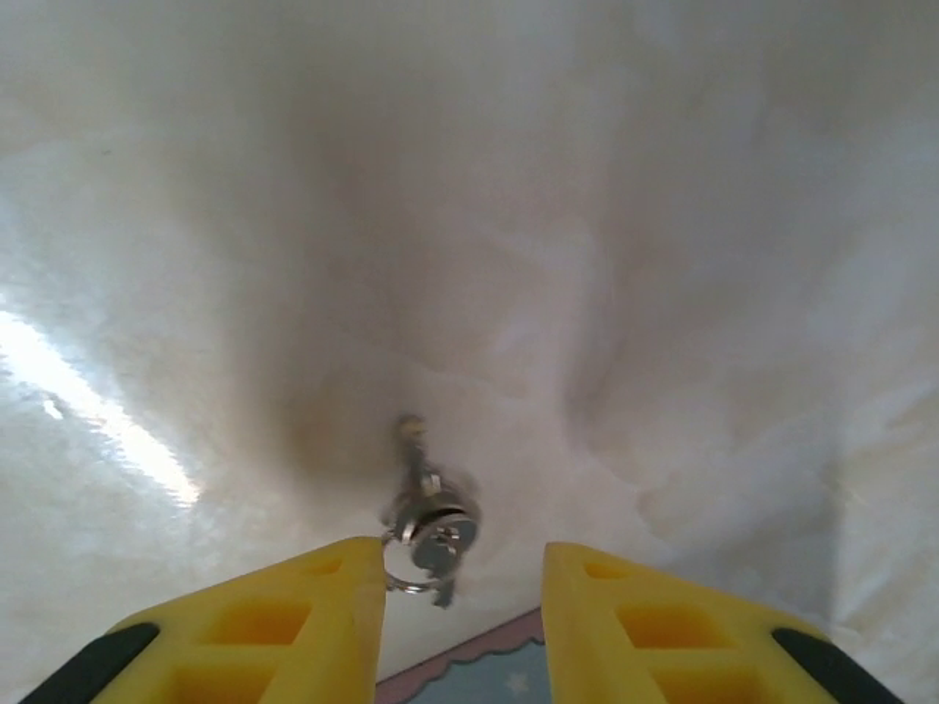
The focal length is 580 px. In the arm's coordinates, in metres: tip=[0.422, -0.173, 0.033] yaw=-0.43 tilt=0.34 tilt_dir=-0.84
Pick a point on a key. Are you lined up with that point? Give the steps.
Key: at (429, 521)
Where the gripper would land: (439, 500)
Gap right in the image ≈ -0.003 m
Gap up in the image ≈ -0.003 m
Image right, in the arm's axes = (cos(yaw), sin(yaw)) = (cos(-0.43), sin(-0.43)) = (0.909, -0.417)
Image up, in the arm's axes = (-sin(yaw), cos(yaw)) = (0.417, 0.909)
Move = gap right × image right + gap up × image up = -0.003 × (0.909, -0.417) + (-0.003) × (0.417, 0.909) = (-0.004, -0.001) m
New position = tip + move = (0.422, -0.173) + (-0.004, -0.001) = (0.418, -0.174) m
Length of the move = √((-0.004)² + (-0.001)²) = 0.004 m
Lined up (within 0.02 m)? 0.004 < 0.02, so yes
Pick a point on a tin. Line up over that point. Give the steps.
Tin: at (470, 678)
Where the gripper would land: (439, 500)
Gap right in the image ≈ 0.005 m
Gap up in the image ≈ -0.054 m
Image right, in the arm's axes = (cos(yaw), sin(yaw)) = (cos(-0.43), sin(-0.43)) = (0.909, -0.417)
Image up, in the arm's axes = (-sin(yaw), cos(yaw)) = (0.417, 0.909)
Move = gap right × image right + gap up × image up = 0.005 × (0.909, -0.417) + (-0.054) × (0.417, 0.909) = (-0.018, -0.051) m
New position = tip + move = (0.422, -0.173) + (-0.018, -0.051) = (0.404, -0.224) m
Length of the move = √((-0.018)² + (-0.051)²) = 0.054 m
Already lined up (within 0.02 m)? 0.054 ≥ 0.02, so no
